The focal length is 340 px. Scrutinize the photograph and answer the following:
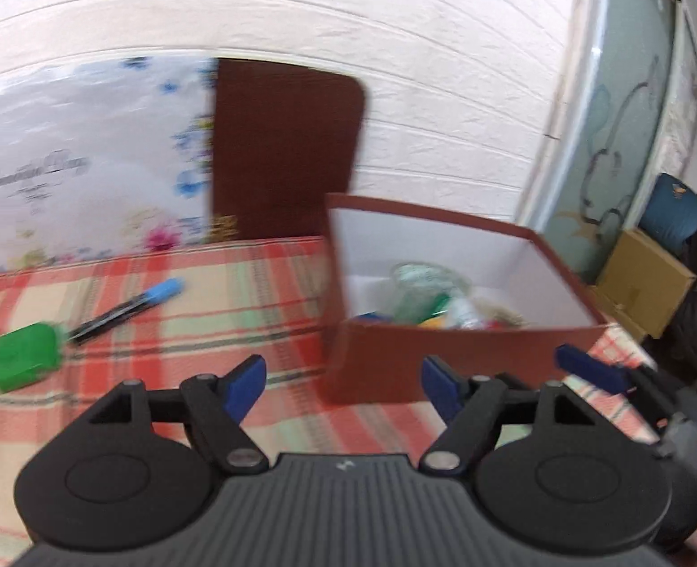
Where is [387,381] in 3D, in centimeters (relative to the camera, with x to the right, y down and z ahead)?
(3.0, 7.5, 25.0)

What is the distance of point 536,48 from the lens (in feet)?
1.54

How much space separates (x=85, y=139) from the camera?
268mm

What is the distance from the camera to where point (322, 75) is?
1.191ft

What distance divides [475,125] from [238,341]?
1.742 feet

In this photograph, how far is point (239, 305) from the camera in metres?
0.33

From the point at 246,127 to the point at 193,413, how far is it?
37.2 cm

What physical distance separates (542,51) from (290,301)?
0.69 meters

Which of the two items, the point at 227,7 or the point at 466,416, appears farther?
the point at 227,7

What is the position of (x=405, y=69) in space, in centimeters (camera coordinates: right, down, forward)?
(8.6, -31.5, 41.8)

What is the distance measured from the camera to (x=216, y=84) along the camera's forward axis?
31.4 centimetres

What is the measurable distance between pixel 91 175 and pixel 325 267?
0.997ft

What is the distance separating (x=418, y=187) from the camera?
560mm

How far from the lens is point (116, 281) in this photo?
31.4 cm

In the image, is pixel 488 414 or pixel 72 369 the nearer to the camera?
pixel 488 414

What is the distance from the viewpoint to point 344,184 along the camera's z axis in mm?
469

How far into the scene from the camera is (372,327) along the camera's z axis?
8.08 inches

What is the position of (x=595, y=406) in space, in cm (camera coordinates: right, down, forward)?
(30.1, 14.8, 30.5)

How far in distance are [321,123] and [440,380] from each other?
1.244 feet

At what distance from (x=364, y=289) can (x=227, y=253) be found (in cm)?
17.5

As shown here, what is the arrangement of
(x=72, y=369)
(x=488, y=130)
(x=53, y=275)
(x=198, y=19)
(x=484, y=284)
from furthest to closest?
(x=488, y=130) → (x=484, y=284) → (x=53, y=275) → (x=198, y=19) → (x=72, y=369)

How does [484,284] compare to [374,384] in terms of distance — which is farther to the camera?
[484,284]

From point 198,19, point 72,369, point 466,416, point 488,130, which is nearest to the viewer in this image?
point 466,416
